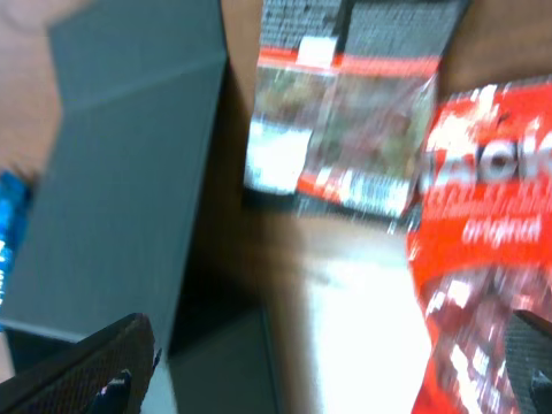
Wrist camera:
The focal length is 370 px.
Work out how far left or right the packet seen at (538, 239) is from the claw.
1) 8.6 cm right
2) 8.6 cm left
1
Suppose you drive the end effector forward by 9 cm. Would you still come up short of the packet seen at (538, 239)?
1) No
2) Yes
1
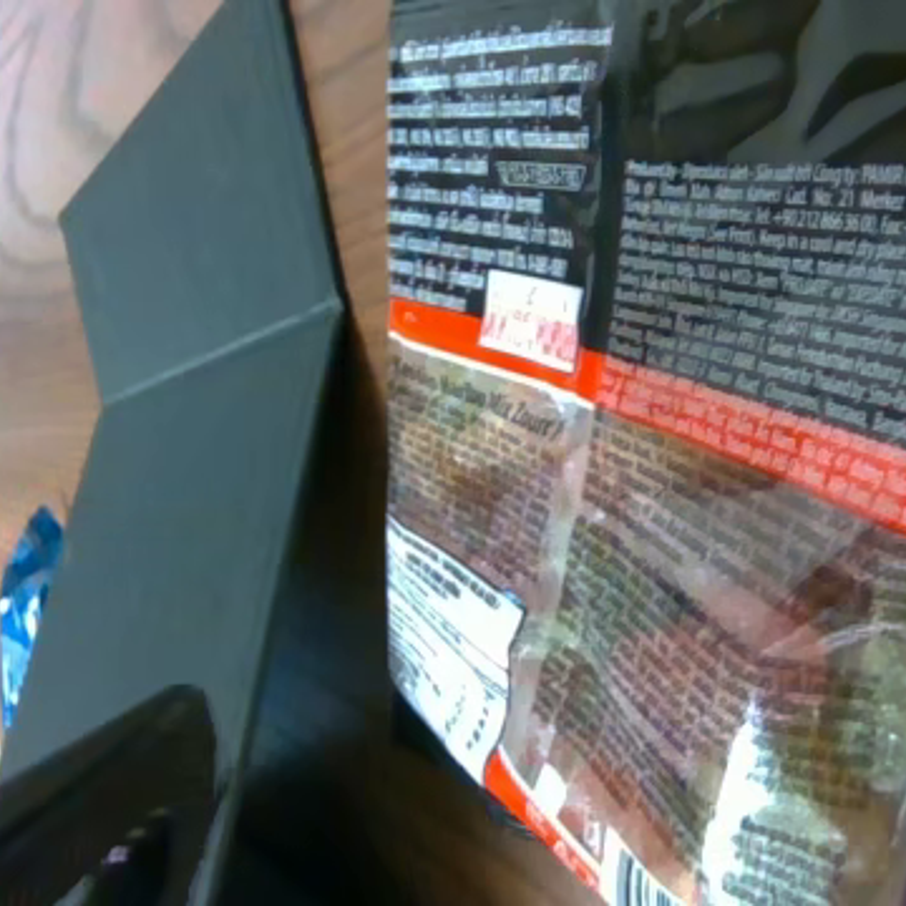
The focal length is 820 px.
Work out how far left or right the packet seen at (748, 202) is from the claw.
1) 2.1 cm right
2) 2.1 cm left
1
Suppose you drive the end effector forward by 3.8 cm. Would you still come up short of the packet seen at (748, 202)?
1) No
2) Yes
1
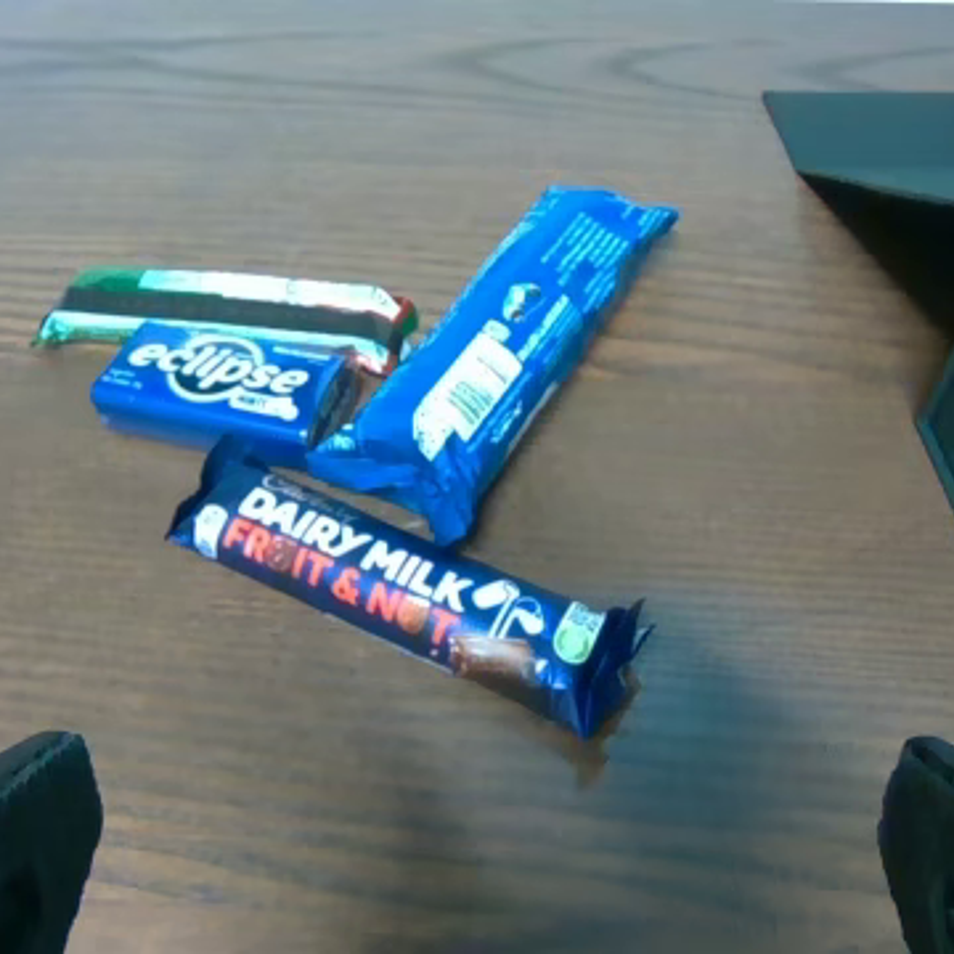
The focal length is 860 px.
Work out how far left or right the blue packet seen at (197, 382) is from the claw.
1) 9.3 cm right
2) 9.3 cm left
2
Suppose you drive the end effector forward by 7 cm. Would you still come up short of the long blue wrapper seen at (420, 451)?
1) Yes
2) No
1
